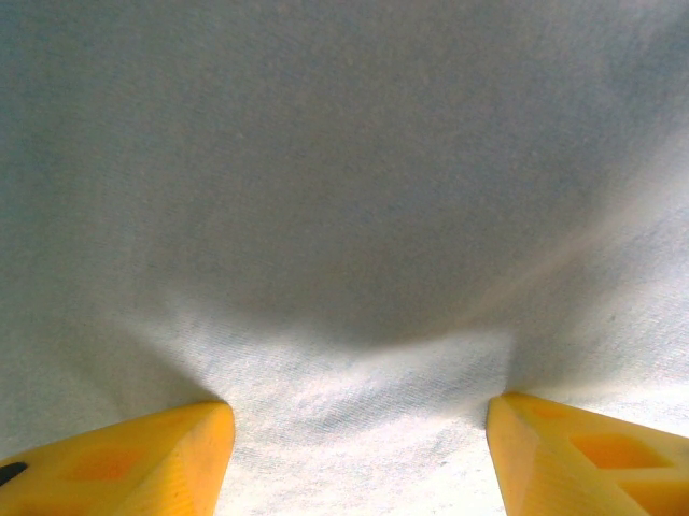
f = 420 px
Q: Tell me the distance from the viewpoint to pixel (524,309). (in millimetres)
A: 78 millimetres
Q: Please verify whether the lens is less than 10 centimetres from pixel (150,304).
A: Yes
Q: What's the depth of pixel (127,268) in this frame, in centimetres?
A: 7 centimetres
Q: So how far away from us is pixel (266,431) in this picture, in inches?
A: 4 inches
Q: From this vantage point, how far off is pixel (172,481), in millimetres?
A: 67 millimetres
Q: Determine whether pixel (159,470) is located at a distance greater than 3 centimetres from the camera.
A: Yes
